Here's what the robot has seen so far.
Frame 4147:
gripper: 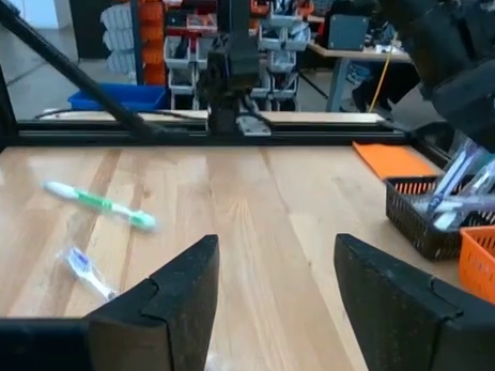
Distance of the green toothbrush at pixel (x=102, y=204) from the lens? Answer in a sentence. The camera sees the green toothbrush at pixel (x=102, y=204) at a depth of 426 millimeters.
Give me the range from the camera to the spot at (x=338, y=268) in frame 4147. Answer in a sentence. Measured from the camera, the spot at (x=338, y=268) in frame 4147 is 103 millimeters away.
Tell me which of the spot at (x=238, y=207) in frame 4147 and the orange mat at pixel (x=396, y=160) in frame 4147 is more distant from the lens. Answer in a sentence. Of the spot at (x=238, y=207) in frame 4147 and the orange mat at pixel (x=396, y=160) in frame 4147, the more distant from the viewpoint is the orange mat at pixel (x=396, y=160) in frame 4147.
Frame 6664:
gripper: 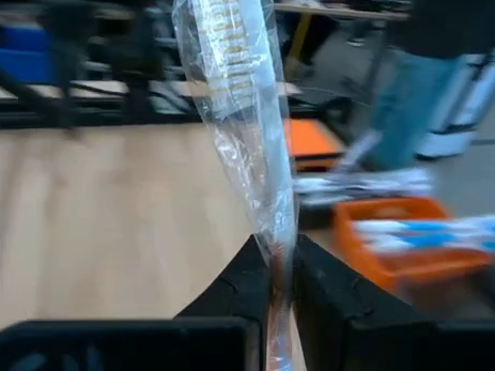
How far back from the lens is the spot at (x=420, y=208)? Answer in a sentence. Measured from the camera, the spot at (x=420, y=208) is 459 millimeters away.
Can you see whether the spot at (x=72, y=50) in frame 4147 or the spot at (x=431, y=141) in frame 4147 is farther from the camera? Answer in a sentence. Of the pair the spot at (x=72, y=50) in frame 4147 and the spot at (x=431, y=141) in frame 4147, the one farther out is the spot at (x=72, y=50) in frame 4147.
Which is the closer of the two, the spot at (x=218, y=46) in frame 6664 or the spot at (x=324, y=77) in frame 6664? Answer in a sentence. Checking the spot at (x=218, y=46) in frame 6664 against the spot at (x=324, y=77) in frame 6664, the one with less depth is the spot at (x=218, y=46) in frame 6664.
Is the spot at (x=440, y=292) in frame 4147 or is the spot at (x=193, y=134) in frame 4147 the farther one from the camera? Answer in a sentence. Between the spot at (x=193, y=134) in frame 4147 and the spot at (x=440, y=292) in frame 4147, the one that lies farther from the camera is the spot at (x=193, y=134) in frame 4147.
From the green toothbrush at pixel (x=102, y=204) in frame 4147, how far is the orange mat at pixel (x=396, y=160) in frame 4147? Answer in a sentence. The actual distance between the green toothbrush at pixel (x=102, y=204) in frame 4147 and the orange mat at pixel (x=396, y=160) in frame 4147 is close to 475 millimeters.
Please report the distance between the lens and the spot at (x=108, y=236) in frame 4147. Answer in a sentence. The camera sees the spot at (x=108, y=236) in frame 4147 at a depth of 383 millimeters.
